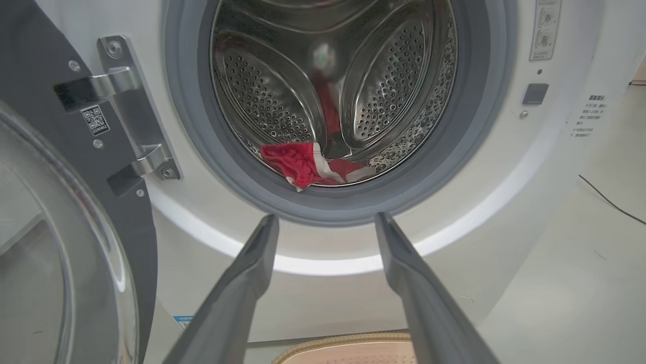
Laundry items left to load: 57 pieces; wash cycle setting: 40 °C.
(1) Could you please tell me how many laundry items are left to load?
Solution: There are 57 pieces left to load.
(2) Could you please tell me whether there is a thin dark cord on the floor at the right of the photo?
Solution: Yes, a thin dark cord lies on the floor at the right.
(3) Need to know the nearer one: the steel hinge seen at (126,101) or the surface at (408,278).
Solution: The surface at (408,278)
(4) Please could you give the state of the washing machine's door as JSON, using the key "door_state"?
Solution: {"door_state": "open"}
(5) Distance between the holed steel drum seen at (262,96) and the clothes seen at (303,164) please
In centimetres, please.
Solution: 29.5 cm
(6) quick check: the grey gasket seen at (186,127) or the surface at (343,206) closer to cam?
Solution: The grey gasket seen at (186,127)
(7) which is nearer, the holed steel drum seen at (262,96) or the clothes seen at (303,164)
Solution: The clothes
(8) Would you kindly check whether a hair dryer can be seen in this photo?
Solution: No, there is no hair dryer in view.
